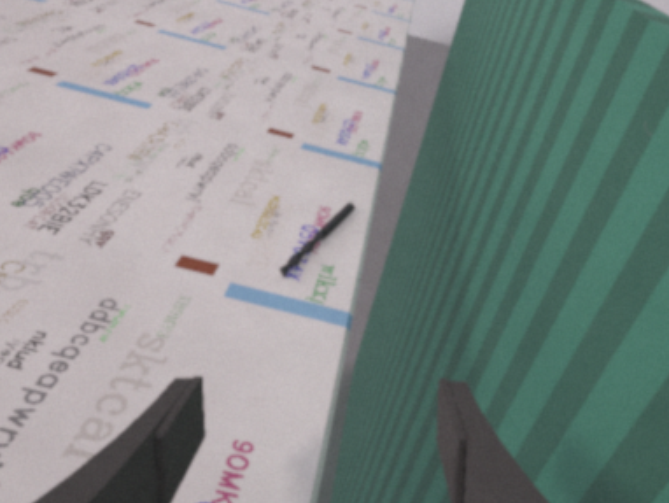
How far does the camera sit from point [531, 472], in millimetres? The range from the camera to point [531, 472] is 222mm.
Point [640, 386] vs point [475, 198], which is nearer the lens? Of point [475, 198] and point [640, 386], the one nearer the lens is point [640, 386].
So is point [566, 386] further from the camera than 100mm, would you say? Return a boolean. True
From this vantage point, how far off is point [72, 449], in millimetres? The picture puts point [72, 449] at a depth of 166mm.
What is the depth value of point [144, 2], in millimetres? The distance from the camera to point [144, 2] comes out to 557mm.
